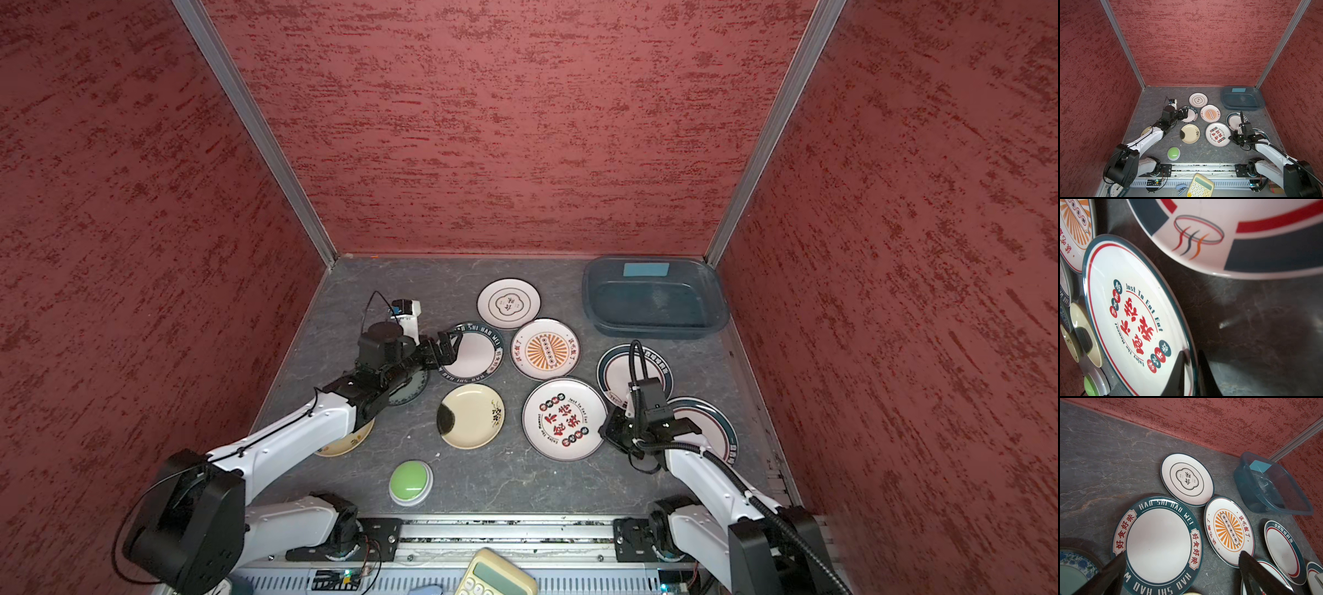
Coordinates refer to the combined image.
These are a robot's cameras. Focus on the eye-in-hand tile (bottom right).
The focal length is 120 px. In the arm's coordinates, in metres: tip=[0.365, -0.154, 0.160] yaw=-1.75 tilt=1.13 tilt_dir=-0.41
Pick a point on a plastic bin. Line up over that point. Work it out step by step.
Plastic bin: at (1250, 490)
Where the gripper would land: (1146, 570)
Offset right in the image ≈ 0.310 m
Offset up in the image ≈ 0.220 m
Image right, in the arm's axes = (cos(yaw), sin(yaw)) = (cos(-1.75), sin(-1.75)) = (-0.178, -0.984)
Image up, in the arm's axes = (-sin(yaw), cos(yaw)) = (0.984, -0.178)
Move = offset right × image right + offset up × image up = 0.310 × (-0.178, -0.984) + 0.220 × (0.984, -0.178) = (0.161, -0.344) m
New position = tip + move = (0.365, -0.154) + (0.161, -0.344) = (0.526, -0.498) m
Distance to move = √(0.161² + (-0.344)²) = 0.380 m
Lined up before the move (within 0.02 m)? 0.380 ≥ 0.02, so no
